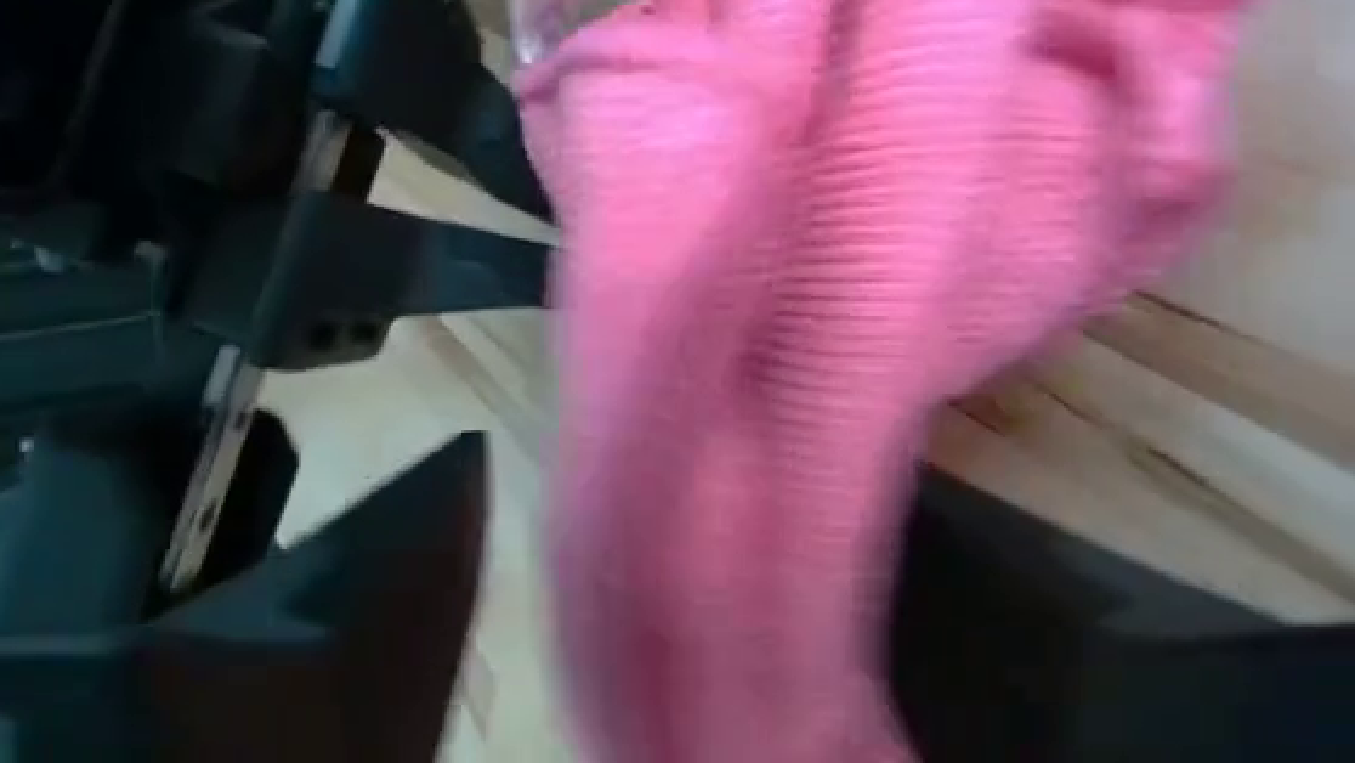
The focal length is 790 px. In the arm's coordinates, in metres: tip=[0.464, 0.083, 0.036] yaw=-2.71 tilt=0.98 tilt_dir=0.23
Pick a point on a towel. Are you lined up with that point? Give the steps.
Towel: pixel (821, 326)
Where the gripper would land if lowered straight down: (841, 417)
Error right in the image ≈ 0.023 m (as if seen from straight overhead; perspective puts the point's pixel left of the landing spot)
Error up in the image ≈ 0.023 m
Image right, in the arm's axes = (cos(yaw), sin(yaw)) = (cos(-2.71), sin(-2.71)) = (-0.908, -0.418)
Image up, in the arm's axes = (-sin(yaw), cos(yaw)) = (0.418, -0.908)
Move = error right × image right + error up × image up = 0.023 × (-0.908, -0.418) + 0.023 × (0.418, -0.908) = (-0.011, -0.030) m
New position = tip + move = (0.464, 0.083) + (-0.011, -0.030) = (0.453, 0.053) m
Length of the move = √((-0.011)² + (-0.030)²) = 0.032 m
Lined up (within 0.02 m)? 0.032 ≥ 0.02, so no
